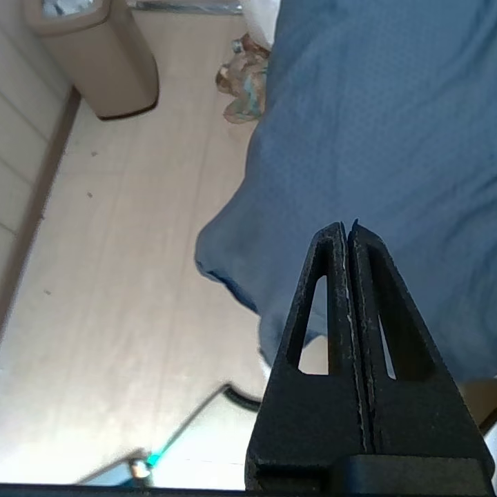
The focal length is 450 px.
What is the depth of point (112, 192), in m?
1.238
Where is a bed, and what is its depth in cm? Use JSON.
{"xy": [416, 172], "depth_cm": 34.4}
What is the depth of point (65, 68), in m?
1.158
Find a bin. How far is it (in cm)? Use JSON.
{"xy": [98, 55], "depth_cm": 113.2}
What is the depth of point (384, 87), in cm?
36.8
